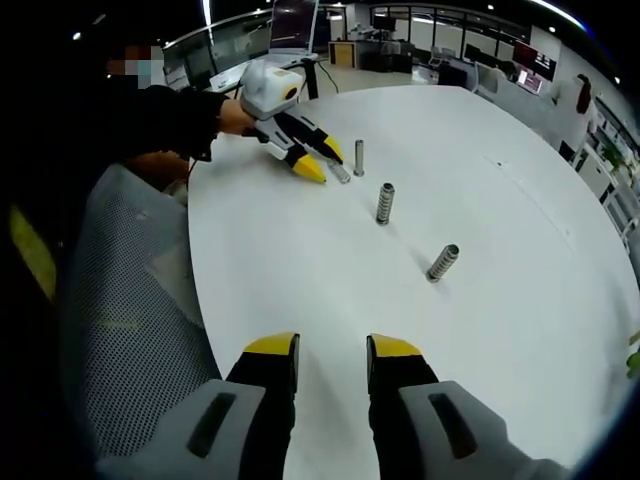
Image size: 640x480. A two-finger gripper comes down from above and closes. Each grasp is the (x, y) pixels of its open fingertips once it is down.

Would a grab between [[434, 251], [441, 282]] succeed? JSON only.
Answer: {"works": true}

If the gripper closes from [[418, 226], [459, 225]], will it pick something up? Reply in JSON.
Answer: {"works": false, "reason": "misses"}

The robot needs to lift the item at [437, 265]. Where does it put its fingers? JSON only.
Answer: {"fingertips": [[427, 254], [455, 278]]}

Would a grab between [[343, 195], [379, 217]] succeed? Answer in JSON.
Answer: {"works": false, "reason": "slips"}

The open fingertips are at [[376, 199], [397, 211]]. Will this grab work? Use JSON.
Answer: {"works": true}

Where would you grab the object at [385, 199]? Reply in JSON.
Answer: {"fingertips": [[372, 195], [398, 219]]}

